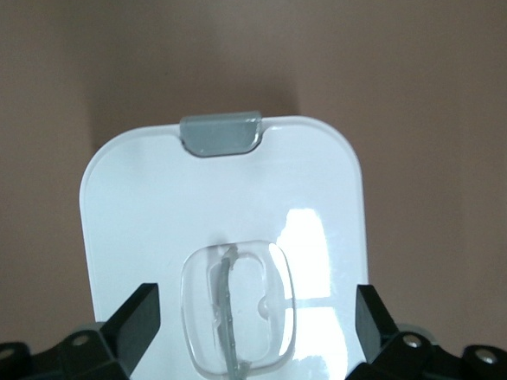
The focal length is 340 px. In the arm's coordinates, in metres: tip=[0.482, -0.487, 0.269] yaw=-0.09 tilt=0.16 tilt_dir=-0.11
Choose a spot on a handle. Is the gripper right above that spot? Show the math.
Handle: at (226, 315)
Going straight down, the gripper lands at: (243, 237)
Gap right in the image ≈ -0.017 m
Gap up in the image ≈ -0.068 m
Image right, in the arm's axes = (cos(yaw), sin(yaw)) = (cos(-0.09), sin(-0.09)) = (0.996, -0.090)
Image up, in the arm's axes = (-sin(yaw), cos(yaw)) = (0.090, 0.996)
Move = gap right × image right + gap up × image up = -0.017 × (0.996, -0.090) + (-0.068) × (0.090, 0.996) = (-0.023, -0.066) m
New position = tip + move = (0.482, -0.487) + (-0.023, -0.066) = (0.459, -0.553) m
Distance to move = √((-0.023)² + (-0.066)²) = 0.070 m
Lined up (within 0.02 m)? 0.070 ≥ 0.02, so no
